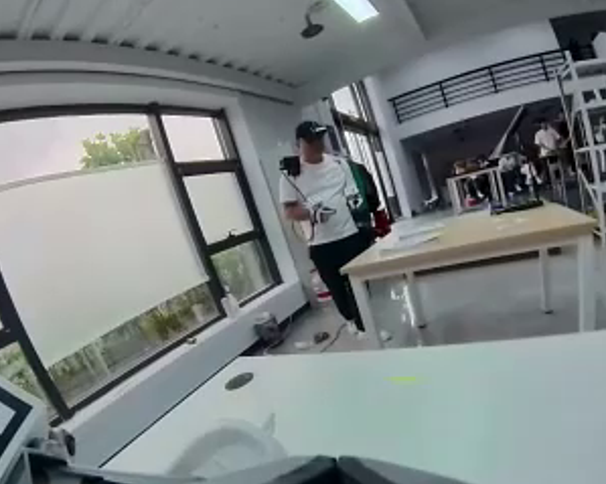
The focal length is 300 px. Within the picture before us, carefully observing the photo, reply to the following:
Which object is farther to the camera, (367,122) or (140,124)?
(367,122)

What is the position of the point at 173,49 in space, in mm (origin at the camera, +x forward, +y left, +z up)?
(2514, 1148, 1718)

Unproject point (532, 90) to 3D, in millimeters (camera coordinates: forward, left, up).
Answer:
(4128, -3615, 2694)

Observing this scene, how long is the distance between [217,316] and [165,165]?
151.2 cm

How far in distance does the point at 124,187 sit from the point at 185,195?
55.0cm

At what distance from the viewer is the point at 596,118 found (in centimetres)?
218.9

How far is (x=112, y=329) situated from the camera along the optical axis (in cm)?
211.1

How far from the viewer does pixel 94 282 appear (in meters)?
2.10

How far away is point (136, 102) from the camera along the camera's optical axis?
8.684 feet

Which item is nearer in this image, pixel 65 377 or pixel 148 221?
pixel 65 377

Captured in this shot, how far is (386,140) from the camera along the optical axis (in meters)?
5.52

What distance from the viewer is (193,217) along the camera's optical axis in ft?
9.37

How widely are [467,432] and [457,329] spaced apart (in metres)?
1.83

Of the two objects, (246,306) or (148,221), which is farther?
(246,306)

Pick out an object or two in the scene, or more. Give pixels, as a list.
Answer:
- person [323, 203]

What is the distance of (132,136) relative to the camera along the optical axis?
104.20 inches

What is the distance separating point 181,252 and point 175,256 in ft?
0.26

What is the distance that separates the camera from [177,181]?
9.231 ft
